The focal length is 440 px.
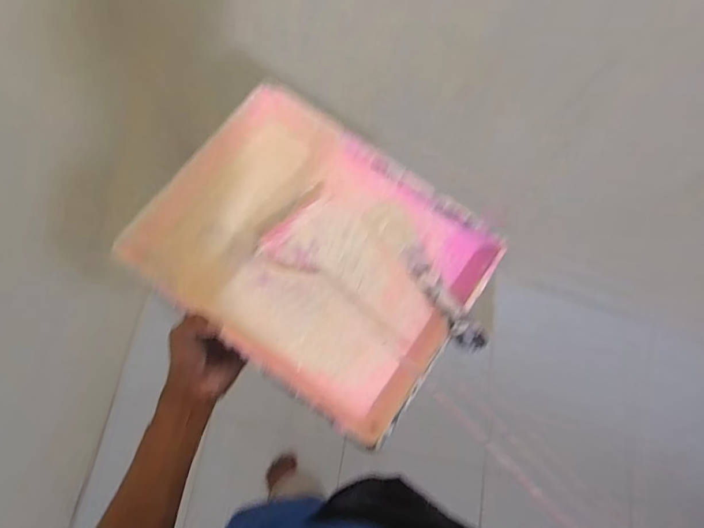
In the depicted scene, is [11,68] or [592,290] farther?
[592,290]

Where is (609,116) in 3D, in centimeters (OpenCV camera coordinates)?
(73.9, -42.6, 135.6)

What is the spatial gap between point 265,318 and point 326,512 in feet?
0.737

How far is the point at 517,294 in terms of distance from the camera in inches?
66.61

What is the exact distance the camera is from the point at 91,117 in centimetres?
93.8

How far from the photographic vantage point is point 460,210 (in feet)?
1.729

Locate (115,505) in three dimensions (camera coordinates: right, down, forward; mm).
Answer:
(-216, 222, 387)

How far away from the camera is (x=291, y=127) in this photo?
563 millimetres

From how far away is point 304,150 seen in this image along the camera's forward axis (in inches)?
22.74

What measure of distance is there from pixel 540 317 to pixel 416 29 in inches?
46.84

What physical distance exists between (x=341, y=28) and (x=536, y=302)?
120.6 centimetres

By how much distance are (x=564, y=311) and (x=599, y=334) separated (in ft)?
0.406

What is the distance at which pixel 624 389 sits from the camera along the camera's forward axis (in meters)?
1.519

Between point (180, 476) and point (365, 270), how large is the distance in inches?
11.54

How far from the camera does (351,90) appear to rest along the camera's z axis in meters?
0.958

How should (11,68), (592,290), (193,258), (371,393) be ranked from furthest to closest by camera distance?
(592,290) → (11,68) → (193,258) → (371,393)

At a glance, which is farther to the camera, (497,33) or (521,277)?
(521,277)

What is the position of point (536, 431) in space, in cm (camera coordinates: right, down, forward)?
(66.6, 61.2, 167.8)

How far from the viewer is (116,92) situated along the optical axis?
941 millimetres

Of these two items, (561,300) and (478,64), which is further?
(561,300)

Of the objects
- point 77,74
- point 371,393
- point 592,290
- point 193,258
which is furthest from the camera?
point 592,290

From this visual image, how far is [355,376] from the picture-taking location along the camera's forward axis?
481mm

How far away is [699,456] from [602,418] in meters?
0.247
